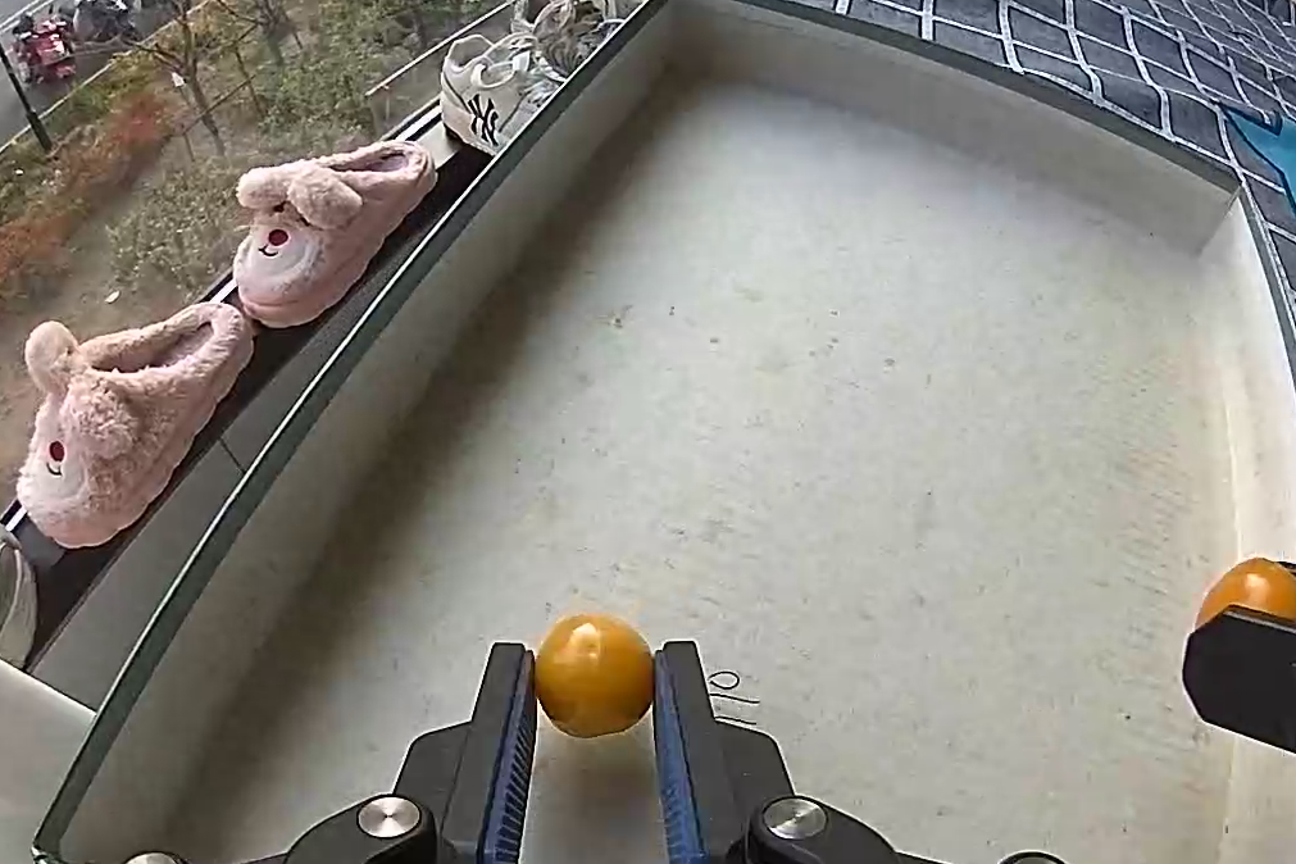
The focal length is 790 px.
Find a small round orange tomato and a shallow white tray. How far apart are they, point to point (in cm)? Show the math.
Small round orange tomato: pixel (591, 674), depth ≈ 11.3 cm
Shallow white tray: pixel (845, 383), depth ≈ 17.4 cm
Gap in the image plane ≈ 7.6 cm
Depth gap = 17.4 - 11.3 = 6.1 cm
Distance = sqrt(gap in the image plane^2 + depth gap^2) = sqrt(7.6^2 + 6.1^2) = 9.7 cm
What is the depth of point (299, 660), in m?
0.13
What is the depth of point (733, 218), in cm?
20.6
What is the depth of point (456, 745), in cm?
9.5
